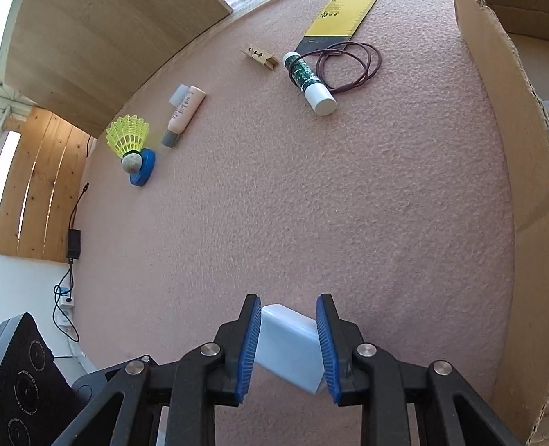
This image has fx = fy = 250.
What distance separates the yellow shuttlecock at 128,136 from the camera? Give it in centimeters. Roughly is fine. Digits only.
27
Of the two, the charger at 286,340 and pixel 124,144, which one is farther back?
pixel 124,144
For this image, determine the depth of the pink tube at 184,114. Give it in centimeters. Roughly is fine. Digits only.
24
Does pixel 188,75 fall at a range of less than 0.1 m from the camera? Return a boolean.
false
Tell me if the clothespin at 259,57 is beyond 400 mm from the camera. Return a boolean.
false
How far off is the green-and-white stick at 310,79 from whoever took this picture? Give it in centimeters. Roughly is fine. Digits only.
15
